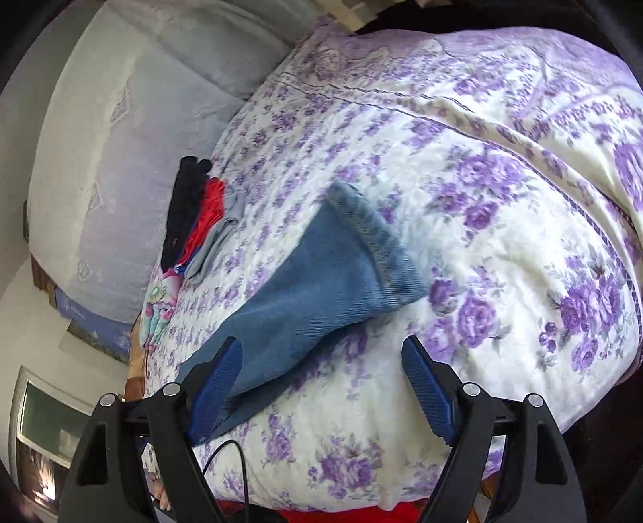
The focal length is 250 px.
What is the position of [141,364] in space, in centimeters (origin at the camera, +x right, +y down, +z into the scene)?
(-84.6, 42.1, 86.9)

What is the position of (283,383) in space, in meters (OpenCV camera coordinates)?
(-0.032, 0.088, 0.186)

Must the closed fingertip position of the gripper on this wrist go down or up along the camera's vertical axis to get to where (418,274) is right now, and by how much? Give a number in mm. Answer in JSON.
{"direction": "up", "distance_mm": 37}

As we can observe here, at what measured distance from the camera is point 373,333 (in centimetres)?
14.1

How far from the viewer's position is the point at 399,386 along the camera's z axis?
11.5 centimetres

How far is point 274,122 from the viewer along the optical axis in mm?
605

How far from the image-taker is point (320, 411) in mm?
146

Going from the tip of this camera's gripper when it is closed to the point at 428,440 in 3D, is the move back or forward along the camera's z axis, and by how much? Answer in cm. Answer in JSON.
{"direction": "back", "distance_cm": 4.0}

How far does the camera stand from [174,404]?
61mm

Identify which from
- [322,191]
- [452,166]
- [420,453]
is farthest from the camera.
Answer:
[322,191]

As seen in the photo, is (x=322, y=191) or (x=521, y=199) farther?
(x=322, y=191)

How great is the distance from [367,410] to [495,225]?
0.123 meters

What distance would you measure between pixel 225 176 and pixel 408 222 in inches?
30.63

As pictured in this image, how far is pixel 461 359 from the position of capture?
98 mm

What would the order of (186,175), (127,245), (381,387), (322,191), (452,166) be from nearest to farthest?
(381,387)
(452,166)
(322,191)
(186,175)
(127,245)

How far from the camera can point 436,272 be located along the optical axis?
126mm

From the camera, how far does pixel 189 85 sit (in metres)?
0.561

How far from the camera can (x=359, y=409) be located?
0.413ft

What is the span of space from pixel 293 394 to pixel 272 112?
2.334ft

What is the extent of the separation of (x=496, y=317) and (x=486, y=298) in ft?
0.035

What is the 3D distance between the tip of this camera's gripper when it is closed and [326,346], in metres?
0.039

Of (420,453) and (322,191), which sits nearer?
(420,453)

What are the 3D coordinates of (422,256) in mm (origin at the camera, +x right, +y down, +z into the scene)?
(59, -11, 138)

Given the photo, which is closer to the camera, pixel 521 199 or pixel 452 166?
pixel 521 199

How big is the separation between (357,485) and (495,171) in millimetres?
203

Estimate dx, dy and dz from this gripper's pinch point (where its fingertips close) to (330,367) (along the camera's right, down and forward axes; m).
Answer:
(0.004, 0.025, 0.026)

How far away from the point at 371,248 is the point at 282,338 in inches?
3.55
